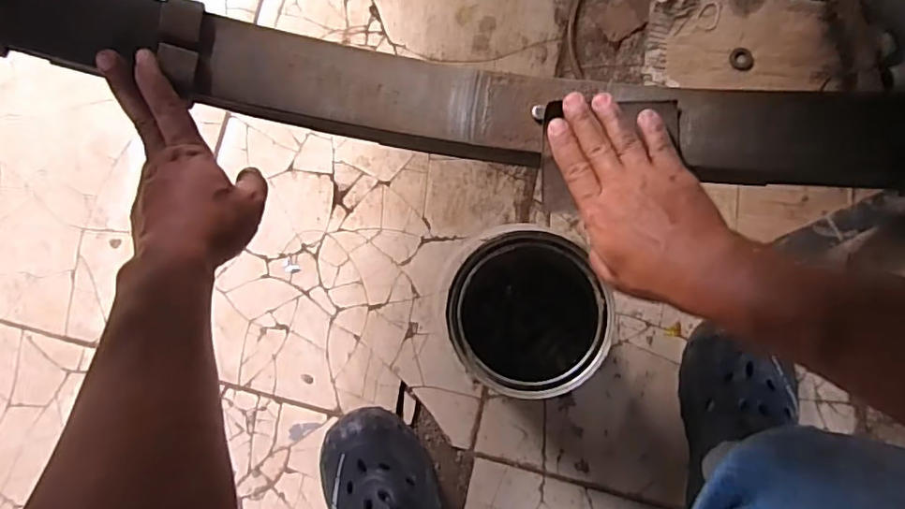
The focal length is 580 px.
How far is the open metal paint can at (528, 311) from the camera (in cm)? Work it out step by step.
Opposite edges: (528, 223), (528, 400)
Actual size ≈ 18.4 cm
Apparent size = 400 - 223 = 177 px
Distance from the camera = focal length * actual size / apparent size = 580 * 18.4 / 177 = 60.3 cm
